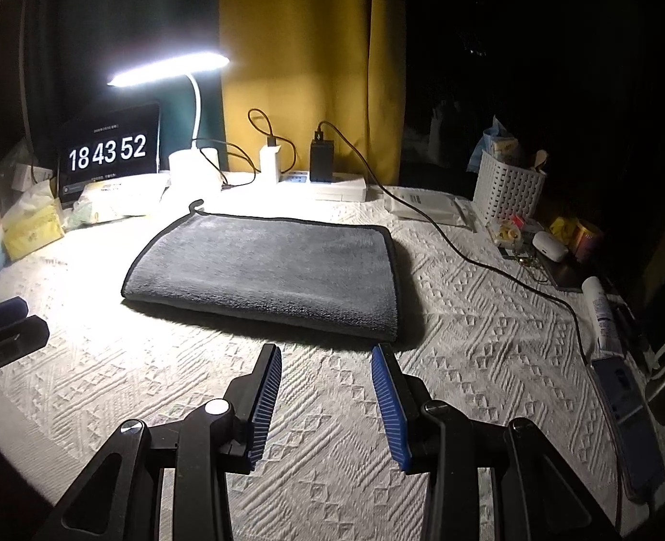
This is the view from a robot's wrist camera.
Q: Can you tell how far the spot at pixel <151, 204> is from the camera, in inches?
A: 16.2 in.
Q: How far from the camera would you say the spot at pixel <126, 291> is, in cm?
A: 26.6 cm.
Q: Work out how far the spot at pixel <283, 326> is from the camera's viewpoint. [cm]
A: 27.1 cm.
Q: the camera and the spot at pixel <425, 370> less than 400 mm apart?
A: Yes.
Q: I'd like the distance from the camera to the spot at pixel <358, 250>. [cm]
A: 36.0 cm.
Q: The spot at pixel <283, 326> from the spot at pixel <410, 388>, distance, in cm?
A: 19.6 cm.
